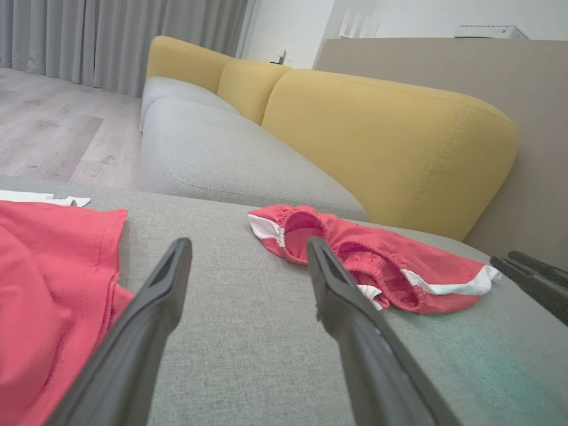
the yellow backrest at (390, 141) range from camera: 843 mm
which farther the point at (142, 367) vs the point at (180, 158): the point at (180, 158)
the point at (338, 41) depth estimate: 1658 mm
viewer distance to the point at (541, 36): 1085 mm
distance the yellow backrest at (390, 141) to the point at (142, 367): 878 mm
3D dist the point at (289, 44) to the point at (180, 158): 1891 mm
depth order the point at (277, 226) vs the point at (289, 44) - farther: the point at (289, 44)
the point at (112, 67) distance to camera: 2837 mm
